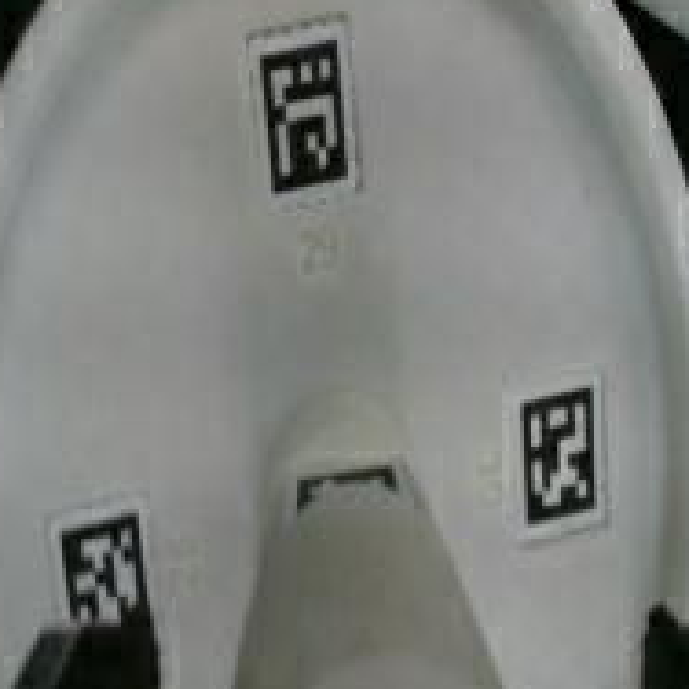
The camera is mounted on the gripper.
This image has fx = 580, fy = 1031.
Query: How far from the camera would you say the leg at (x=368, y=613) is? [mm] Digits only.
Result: 71
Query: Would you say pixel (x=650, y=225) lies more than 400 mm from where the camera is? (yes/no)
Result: No
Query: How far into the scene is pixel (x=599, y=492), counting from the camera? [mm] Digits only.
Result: 168
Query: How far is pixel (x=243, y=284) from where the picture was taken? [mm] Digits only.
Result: 156
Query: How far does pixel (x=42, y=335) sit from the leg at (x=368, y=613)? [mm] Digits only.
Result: 117
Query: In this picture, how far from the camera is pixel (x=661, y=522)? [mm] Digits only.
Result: 169
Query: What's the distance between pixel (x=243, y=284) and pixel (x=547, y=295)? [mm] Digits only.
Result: 85
